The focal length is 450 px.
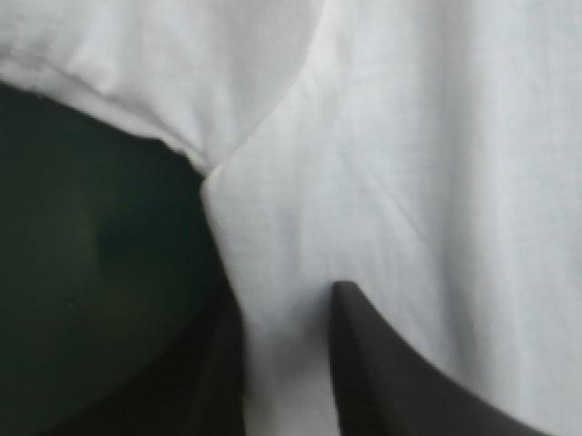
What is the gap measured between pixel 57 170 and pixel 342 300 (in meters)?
0.075

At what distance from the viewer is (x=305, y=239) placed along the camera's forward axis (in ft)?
0.379

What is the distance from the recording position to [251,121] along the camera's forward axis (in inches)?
4.27

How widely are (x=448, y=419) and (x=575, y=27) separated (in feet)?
0.301

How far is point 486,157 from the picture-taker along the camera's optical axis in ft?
0.362

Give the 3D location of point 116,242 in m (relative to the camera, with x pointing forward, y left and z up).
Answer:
(0.115, 0.043, -0.012)

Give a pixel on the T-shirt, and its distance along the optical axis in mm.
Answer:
(409, 136), 112 mm

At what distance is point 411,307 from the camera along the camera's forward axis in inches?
4.77

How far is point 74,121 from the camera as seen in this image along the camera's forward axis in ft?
0.351

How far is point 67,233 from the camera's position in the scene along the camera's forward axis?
0.113 metres

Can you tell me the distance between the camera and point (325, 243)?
0.381 ft

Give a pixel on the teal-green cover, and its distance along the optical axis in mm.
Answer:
[92, 255], 115 mm

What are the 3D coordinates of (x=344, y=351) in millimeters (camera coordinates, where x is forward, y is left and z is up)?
(98, -12, -34)

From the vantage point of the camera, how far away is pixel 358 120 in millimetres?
110

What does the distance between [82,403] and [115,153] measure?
0.072 metres

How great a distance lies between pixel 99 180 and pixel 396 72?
0.076m

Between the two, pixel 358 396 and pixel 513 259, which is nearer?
pixel 358 396

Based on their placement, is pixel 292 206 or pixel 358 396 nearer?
pixel 358 396

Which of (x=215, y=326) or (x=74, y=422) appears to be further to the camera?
(x=215, y=326)
